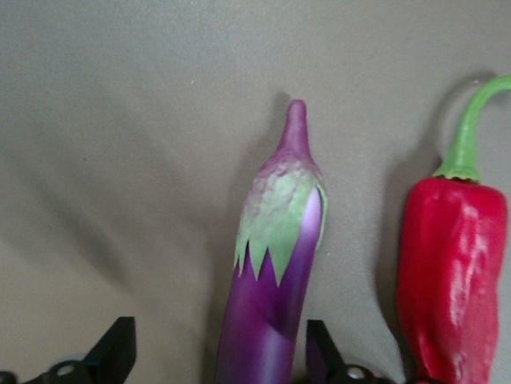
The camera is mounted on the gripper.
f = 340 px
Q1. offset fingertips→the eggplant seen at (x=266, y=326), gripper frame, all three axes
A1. right by 2.1 centimeters, up by 1.7 centimeters, back by 1.9 centimeters

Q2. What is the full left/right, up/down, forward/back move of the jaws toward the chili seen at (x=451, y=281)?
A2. right by 9.9 centimeters, up by 3.6 centimeters, back by 1.8 centimeters

